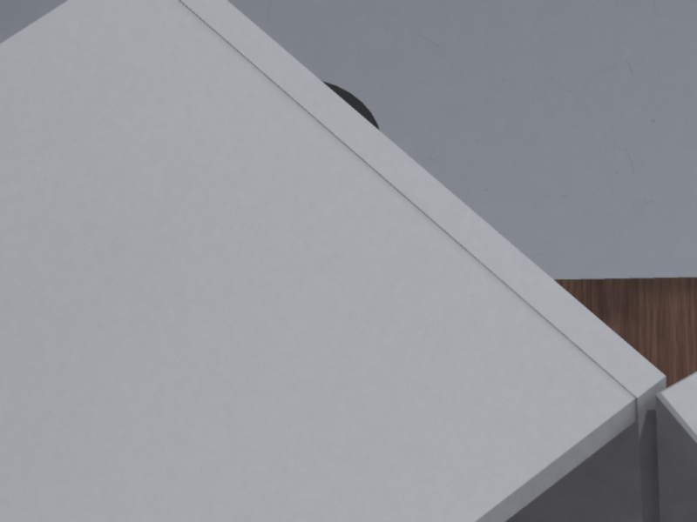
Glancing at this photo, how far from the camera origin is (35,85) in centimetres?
71.6

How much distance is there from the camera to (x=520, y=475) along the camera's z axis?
620mm

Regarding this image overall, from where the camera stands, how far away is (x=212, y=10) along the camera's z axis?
72.5 centimetres

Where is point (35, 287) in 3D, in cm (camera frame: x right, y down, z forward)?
(-8.1, 0.7, 67.2)

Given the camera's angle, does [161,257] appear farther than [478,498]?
Yes

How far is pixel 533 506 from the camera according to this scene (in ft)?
2.411

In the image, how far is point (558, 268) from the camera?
6.764ft

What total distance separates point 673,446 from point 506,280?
60mm

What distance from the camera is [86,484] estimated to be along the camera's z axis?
63.3 cm

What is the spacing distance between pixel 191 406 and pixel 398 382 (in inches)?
2.04

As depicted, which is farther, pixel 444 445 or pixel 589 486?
pixel 589 486

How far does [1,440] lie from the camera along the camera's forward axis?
0.644 meters

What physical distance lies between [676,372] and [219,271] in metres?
0.385

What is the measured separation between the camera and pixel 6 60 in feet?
2.373

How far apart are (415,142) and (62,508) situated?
1544mm

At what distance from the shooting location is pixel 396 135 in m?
2.166

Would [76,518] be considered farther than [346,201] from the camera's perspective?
No

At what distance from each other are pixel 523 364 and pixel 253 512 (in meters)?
0.077

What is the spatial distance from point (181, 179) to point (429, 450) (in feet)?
0.366

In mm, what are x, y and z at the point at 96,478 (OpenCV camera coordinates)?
(-62, 53, 633)

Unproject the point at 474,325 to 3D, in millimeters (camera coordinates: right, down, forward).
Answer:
(31, 16, 649)
